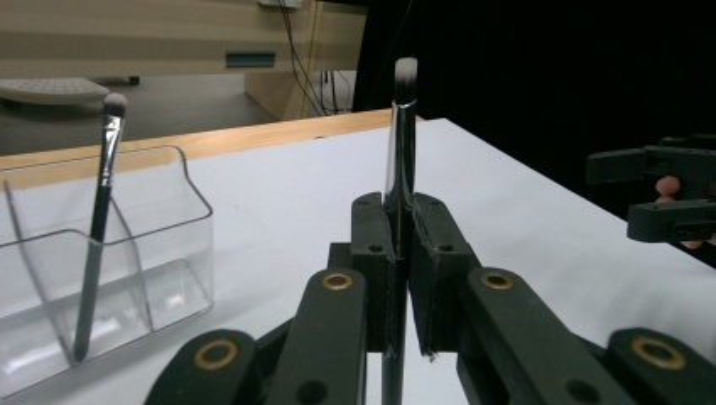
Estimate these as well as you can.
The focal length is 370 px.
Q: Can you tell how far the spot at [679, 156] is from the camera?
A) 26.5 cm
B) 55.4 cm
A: A
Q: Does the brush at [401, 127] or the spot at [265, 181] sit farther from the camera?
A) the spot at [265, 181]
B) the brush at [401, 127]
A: A
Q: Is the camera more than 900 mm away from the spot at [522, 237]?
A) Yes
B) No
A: B
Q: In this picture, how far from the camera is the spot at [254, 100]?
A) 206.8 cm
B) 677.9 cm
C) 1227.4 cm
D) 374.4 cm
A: A
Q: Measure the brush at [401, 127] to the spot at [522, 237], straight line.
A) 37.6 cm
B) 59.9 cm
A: A
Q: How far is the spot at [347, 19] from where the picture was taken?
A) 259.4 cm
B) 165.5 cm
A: B
